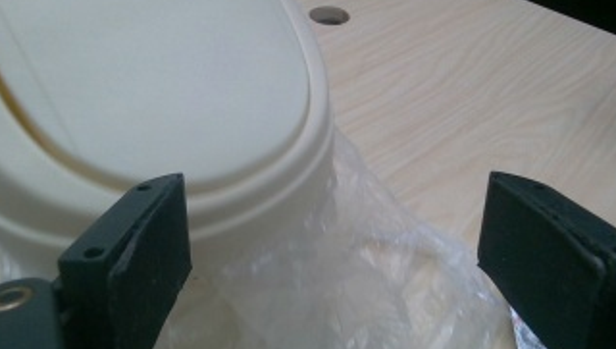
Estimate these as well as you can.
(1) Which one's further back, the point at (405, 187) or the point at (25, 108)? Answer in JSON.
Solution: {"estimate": "point at (405, 187)"}
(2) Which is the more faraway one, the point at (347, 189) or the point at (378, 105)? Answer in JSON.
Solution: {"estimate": "point at (378, 105)"}
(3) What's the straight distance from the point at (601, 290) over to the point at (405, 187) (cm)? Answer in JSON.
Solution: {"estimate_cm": 25.6}
